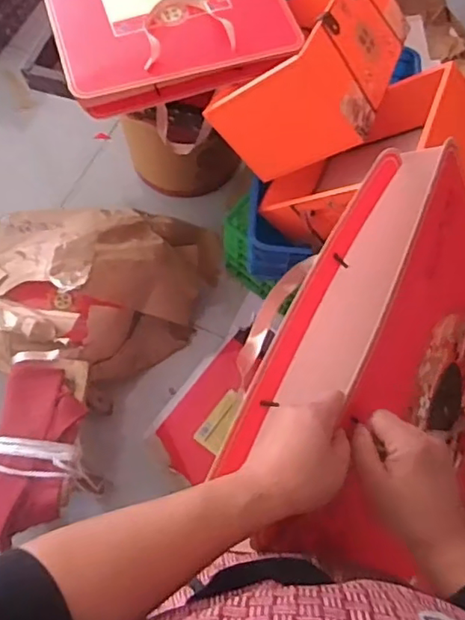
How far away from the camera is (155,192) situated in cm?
154.8

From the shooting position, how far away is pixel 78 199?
1.539 meters

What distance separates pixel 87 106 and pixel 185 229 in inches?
18.40

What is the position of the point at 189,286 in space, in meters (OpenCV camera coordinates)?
(-0.102, -0.056, 1.360)

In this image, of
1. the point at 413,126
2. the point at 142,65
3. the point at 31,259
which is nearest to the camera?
the point at 413,126

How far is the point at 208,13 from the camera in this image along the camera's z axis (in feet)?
3.370

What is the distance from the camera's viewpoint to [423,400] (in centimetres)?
59.6

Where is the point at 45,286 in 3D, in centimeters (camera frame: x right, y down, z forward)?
(-41.9, -5.3, 129.1)

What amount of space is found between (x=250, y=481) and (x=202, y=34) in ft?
2.968

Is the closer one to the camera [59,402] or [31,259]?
[59,402]

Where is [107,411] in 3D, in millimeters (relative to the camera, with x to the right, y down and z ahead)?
(-287, 232, 1337)

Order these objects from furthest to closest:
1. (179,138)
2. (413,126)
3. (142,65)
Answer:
(179,138)
(142,65)
(413,126)

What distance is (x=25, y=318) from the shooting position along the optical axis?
3.990 feet

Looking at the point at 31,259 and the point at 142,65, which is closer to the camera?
the point at 142,65

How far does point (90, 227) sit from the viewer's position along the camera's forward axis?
1289mm

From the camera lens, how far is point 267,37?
1.032 meters

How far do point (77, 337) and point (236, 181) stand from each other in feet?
1.906

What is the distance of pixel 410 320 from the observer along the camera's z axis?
0.555 metres

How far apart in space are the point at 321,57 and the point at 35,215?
805 mm

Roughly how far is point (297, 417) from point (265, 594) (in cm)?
16.2

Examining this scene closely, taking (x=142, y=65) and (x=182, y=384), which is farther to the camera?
(x=182, y=384)

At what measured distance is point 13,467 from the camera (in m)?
1.098

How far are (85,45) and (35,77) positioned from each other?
17.3cm
